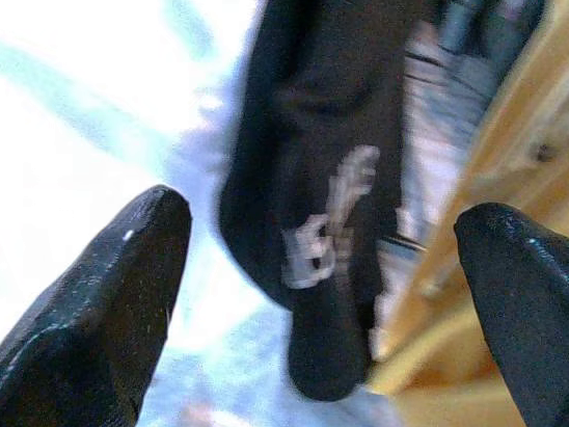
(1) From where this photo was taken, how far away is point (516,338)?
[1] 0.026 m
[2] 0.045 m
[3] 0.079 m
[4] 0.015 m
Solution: 3
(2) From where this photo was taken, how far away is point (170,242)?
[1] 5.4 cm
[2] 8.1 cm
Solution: 2
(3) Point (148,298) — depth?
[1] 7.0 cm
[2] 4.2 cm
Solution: 1
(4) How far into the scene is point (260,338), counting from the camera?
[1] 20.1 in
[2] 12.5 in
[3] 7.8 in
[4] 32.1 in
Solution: 4
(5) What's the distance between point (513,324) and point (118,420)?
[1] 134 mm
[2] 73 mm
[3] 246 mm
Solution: 2
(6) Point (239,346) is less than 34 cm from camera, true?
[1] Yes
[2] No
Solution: 2
